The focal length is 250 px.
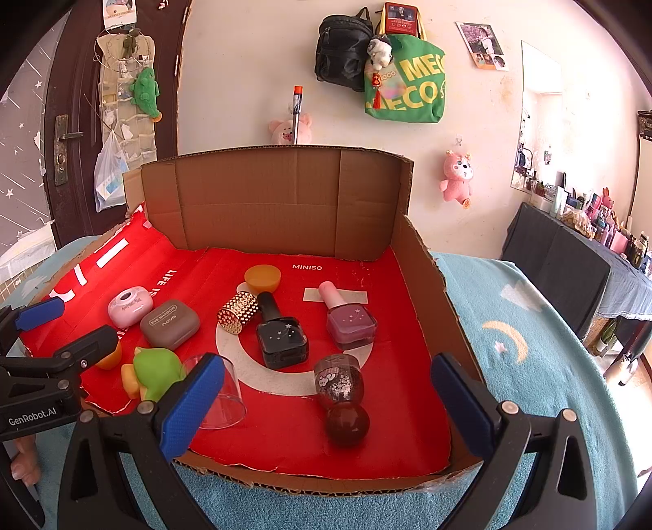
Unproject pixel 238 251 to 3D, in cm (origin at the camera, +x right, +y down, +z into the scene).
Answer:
(-11.7, -4.1, 31.3)

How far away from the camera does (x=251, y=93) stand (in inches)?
34.61

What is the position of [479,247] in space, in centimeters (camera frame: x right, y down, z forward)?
(81.3, -18.7, 113.9)

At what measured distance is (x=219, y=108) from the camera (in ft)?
3.04

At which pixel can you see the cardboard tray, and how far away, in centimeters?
(420, 269), 18.9 centimeters

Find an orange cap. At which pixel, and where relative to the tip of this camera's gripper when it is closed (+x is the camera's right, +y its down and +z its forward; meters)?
(263, 277), offset (-0.065, -0.042, 0.116)

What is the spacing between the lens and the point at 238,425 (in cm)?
13.2

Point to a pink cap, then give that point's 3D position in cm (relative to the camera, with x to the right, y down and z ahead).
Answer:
(331, 294), at (0.5, 1.1, 23.0)

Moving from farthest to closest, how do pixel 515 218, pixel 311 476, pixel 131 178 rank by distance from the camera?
pixel 515 218, pixel 131 178, pixel 311 476

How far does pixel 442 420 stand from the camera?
0.12 metres

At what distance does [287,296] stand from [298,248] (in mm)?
82

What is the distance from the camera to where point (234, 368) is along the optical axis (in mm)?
165

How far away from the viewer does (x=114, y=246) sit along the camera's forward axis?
9.14 inches

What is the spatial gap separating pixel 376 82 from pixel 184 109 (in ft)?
3.25

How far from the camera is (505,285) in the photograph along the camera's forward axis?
0.988 ft

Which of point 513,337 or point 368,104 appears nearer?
point 513,337

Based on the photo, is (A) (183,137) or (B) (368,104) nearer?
(B) (368,104)

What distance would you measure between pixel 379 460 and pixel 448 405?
6.3 cm

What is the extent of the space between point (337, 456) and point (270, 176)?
27.4 cm

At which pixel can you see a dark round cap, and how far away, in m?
[347, 424], 0.121 m

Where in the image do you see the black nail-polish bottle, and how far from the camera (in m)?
(281, 336), 0.175 m

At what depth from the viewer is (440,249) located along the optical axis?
1.19 meters

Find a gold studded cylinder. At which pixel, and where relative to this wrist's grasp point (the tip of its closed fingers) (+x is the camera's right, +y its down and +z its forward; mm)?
(238,312), offset (-72, -13, 63)
